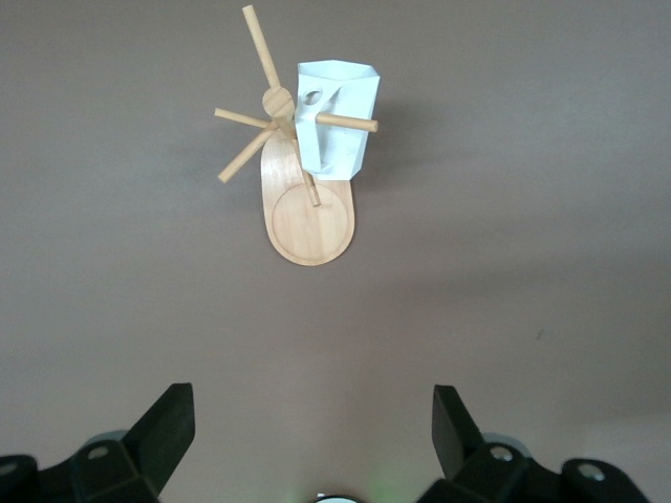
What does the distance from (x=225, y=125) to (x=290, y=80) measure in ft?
0.393

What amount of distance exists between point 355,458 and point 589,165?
2.039ft

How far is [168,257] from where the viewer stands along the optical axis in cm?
64.7

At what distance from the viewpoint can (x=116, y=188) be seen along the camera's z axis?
2.064 feet

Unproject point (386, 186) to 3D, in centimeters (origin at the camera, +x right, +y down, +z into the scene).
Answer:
(7.4, -10.9, 63.5)

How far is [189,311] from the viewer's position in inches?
26.03

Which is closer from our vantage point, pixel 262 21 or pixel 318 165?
pixel 318 165

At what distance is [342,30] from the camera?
60.0 cm

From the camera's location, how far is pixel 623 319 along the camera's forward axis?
673 mm

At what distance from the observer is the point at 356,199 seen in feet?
2.091

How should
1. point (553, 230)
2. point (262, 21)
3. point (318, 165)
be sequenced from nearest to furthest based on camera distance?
point (318, 165) < point (262, 21) < point (553, 230)

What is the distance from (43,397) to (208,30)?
2.146 ft

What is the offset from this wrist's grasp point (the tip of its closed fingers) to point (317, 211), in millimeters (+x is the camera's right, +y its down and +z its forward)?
(-23, -132, 465)

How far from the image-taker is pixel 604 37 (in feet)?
1.991

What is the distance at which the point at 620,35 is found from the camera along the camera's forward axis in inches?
23.89

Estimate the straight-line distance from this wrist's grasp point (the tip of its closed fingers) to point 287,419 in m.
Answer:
0.577

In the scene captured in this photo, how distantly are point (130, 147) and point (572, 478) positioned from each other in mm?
682

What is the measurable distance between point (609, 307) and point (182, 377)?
722 millimetres

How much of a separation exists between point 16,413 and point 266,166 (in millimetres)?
598

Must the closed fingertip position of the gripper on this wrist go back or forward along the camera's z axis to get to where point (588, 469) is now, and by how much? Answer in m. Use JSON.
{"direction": "back", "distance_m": 0.068}

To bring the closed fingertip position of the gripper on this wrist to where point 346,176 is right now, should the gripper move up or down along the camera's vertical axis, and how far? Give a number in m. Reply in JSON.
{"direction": "up", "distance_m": 0.148}

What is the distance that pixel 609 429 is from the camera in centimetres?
70.3

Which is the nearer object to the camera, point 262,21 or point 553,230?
point 262,21

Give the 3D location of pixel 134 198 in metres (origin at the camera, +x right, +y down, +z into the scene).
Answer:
(-0.319, -0.090, 0.632)

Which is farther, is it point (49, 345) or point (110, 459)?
point (49, 345)

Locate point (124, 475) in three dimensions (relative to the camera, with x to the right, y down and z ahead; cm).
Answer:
(-5.0, 5.1, 9.4)

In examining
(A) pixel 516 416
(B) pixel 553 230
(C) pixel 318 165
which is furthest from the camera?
(A) pixel 516 416
